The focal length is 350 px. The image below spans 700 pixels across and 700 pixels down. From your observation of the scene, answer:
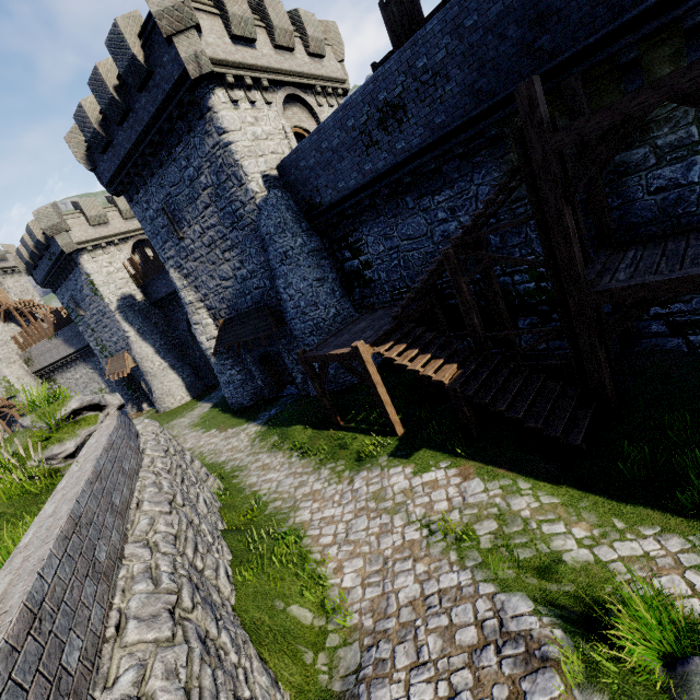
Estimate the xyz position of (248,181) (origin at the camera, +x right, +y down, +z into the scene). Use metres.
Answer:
(-4.21, -7.03, 14.55)

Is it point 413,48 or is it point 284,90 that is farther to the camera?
point 284,90

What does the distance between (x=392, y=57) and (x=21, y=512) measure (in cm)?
1356

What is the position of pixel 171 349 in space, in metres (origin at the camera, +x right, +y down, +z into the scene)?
(-15.39, -0.05, 30.12)

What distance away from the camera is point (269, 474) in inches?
491

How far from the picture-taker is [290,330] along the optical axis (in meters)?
17.6

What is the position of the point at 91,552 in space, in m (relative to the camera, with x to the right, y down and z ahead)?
(-3.04, 2.38, 4.11)

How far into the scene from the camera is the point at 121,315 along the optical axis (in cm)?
2783

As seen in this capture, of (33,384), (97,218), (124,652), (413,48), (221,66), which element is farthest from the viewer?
(33,384)

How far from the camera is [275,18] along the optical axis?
15.3m

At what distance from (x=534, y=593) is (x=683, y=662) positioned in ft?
5.70

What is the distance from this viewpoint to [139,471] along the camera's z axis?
297 inches

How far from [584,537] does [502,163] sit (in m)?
9.53

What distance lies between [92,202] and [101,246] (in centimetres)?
319

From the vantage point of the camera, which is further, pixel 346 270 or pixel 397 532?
pixel 346 270

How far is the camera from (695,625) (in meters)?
3.60

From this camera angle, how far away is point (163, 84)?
1385cm

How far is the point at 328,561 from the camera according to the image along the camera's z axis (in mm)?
7453

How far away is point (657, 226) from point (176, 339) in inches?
1255

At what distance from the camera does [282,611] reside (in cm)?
624

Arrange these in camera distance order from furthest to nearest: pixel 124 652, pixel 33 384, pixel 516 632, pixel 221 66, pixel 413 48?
pixel 33 384, pixel 221 66, pixel 413 48, pixel 516 632, pixel 124 652

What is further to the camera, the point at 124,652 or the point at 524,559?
the point at 524,559

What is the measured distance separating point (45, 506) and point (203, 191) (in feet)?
49.4
